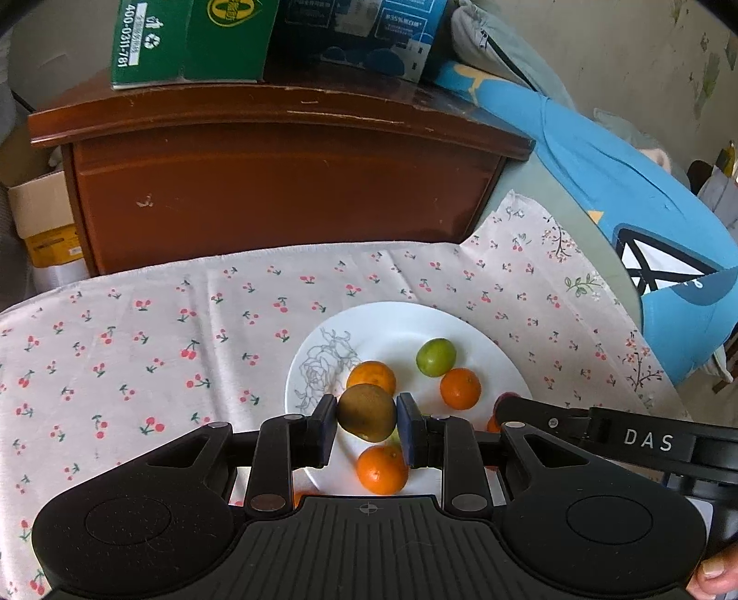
- How far is it from the tangerine at 460,384 over to the kiwi at 367,411? Use inches. Just the number.
= 5
- Can the hand, opened 0.6 inches, get around the tangerine at 460,384? Write 1 for yes and 0 for no.
= 0
- Quick one: the kiwi or the tangerine at 460,384, which is farther out from the camera?
= tangerine
